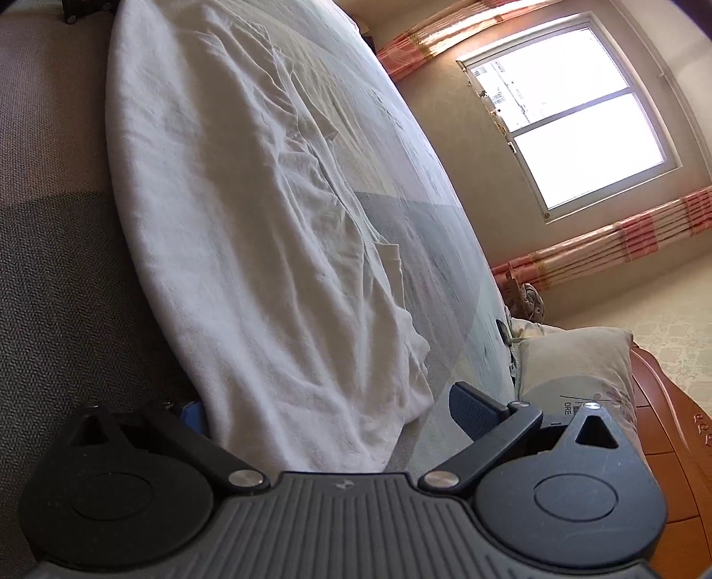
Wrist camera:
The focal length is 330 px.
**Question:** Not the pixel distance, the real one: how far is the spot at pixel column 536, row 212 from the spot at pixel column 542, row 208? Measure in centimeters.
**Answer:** around 6.2 cm

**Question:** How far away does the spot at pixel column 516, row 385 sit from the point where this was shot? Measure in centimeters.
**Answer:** around 83.6 cm

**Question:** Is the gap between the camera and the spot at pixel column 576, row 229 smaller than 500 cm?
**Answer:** yes

